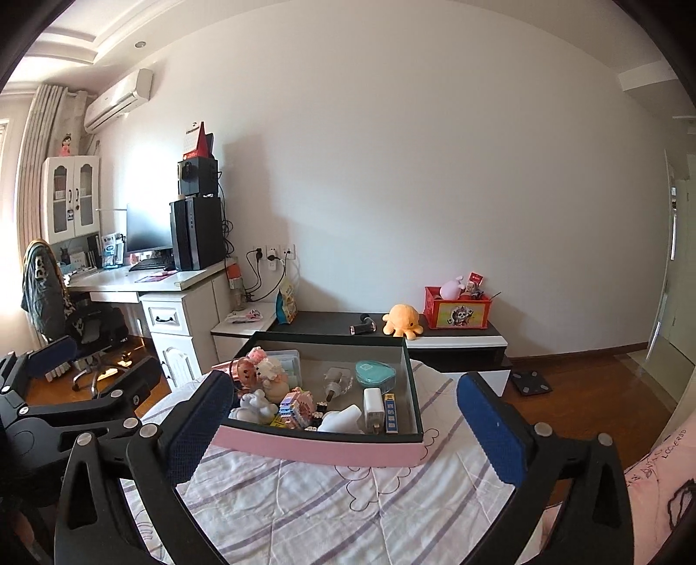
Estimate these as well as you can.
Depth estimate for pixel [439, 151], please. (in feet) 4.0
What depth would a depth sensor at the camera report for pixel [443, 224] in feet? 4.4
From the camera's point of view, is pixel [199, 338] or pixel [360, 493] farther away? pixel [199, 338]
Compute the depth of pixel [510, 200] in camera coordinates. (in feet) 4.1
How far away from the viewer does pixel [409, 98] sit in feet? 3.8
